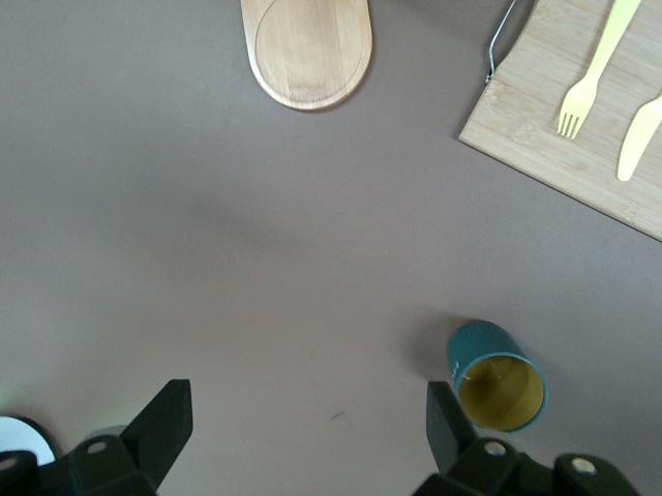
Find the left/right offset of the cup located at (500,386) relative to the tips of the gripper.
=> 19.0 cm right.
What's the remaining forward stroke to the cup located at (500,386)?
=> 26.2 cm.
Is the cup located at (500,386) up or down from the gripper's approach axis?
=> Down.
